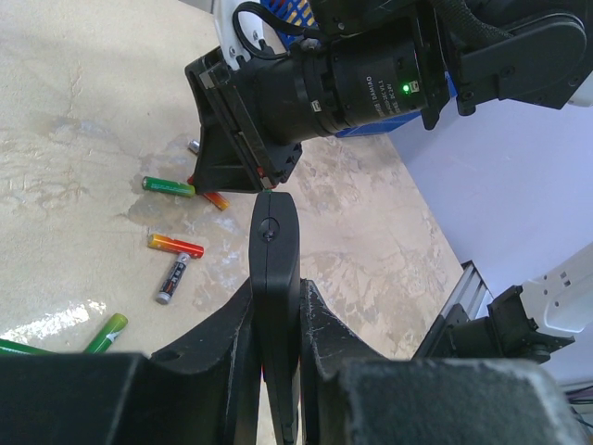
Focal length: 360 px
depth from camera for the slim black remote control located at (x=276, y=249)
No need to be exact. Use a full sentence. The range from the camera to the slim black remote control located at (x=276, y=249) is 10 centimetres.
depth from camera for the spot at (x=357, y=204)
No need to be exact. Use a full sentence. The range from the camera to the spot at (x=357, y=204) is 54 centimetres.
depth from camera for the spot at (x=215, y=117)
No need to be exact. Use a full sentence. The range from the camera to the spot at (x=215, y=117) is 25 centimetres.
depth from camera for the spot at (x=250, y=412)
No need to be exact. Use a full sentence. The range from the camera to the spot at (x=250, y=412) is 10 centimetres.
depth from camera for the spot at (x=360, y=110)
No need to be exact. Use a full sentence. The range from the camera to the spot at (x=360, y=110) is 22 centimetres.
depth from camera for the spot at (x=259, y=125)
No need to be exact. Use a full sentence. The range from the camera to the spot at (x=259, y=125) is 24 centimetres.
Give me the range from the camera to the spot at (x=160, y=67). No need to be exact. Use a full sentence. The estimated depth of the spot at (x=160, y=67) from the camera is 37 centimetres.
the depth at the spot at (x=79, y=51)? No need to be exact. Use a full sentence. The camera's distance to the spot at (x=79, y=51) comes out to 30 centimetres.
